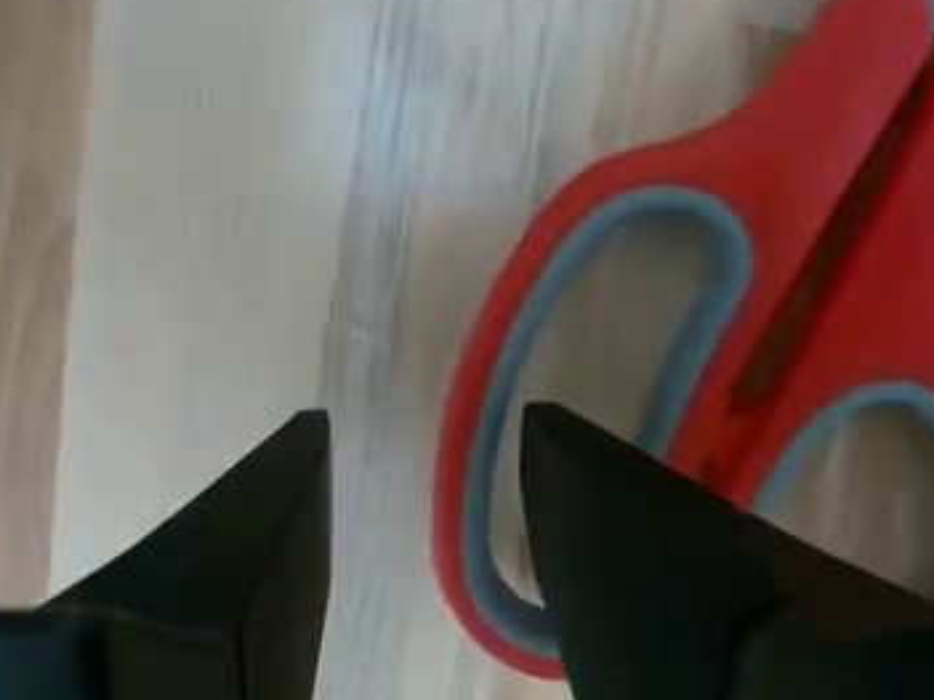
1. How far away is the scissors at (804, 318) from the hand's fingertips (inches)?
1.9 in.
